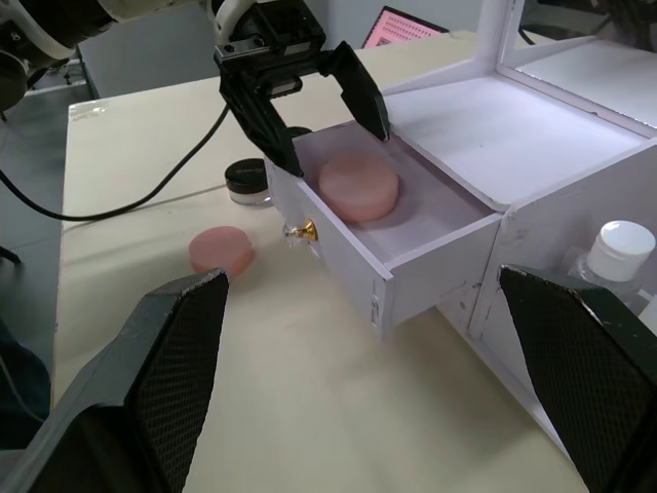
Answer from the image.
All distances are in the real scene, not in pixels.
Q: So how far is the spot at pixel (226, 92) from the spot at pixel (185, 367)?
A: My estimate is 210 millimetres.
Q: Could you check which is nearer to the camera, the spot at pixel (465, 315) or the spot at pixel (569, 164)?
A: Going with the spot at pixel (569, 164).
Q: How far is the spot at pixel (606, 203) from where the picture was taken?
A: Estimated at 233 millimetres.
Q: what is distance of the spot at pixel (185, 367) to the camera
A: The camera is 73 millimetres from the spot at pixel (185, 367).
